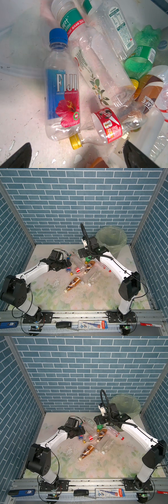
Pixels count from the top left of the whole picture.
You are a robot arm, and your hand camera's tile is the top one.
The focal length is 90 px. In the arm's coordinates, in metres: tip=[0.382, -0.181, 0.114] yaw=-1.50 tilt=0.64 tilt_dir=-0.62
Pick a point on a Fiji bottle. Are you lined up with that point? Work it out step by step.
Fiji bottle: pixel (62, 90)
Going straight down, the gripper lands at: (61, 129)
Gap right in the image ~ 0.002 m
Gap up in the image ~ 0.054 m
Image right, in the arm's axes = (cos(yaw), sin(yaw)) = (cos(-1.50), sin(-1.50)) = (0.071, -0.997)
Image up, in the arm's axes = (-sin(yaw), cos(yaw)) = (0.997, 0.071)
Move = gap right * image right + gap up * image up = 0.002 * (0.071, -0.997) + 0.054 * (0.997, 0.071) = (0.054, 0.002) m
Goal = tip + move = (0.382, -0.181) + (0.054, 0.002) = (0.436, -0.179) m
Length of the move = sqrt(0.054**2 + 0.002**2) = 0.054 m
Lined up (within 0.02 m)? 0.054 >= 0.02, so no
